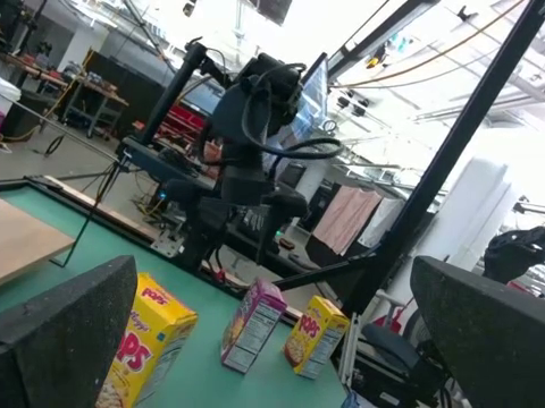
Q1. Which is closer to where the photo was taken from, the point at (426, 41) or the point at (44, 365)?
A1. the point at (44, 365)

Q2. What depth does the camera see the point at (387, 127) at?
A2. 15.2 feet

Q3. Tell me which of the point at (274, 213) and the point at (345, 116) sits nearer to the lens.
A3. the point at (274, 213)

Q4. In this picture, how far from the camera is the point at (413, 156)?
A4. 15.1 feet

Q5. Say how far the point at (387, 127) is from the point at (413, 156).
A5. 1.6 feet

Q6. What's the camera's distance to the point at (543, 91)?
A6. 11.1 feet

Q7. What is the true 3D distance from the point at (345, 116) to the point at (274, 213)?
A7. 14.7 feet

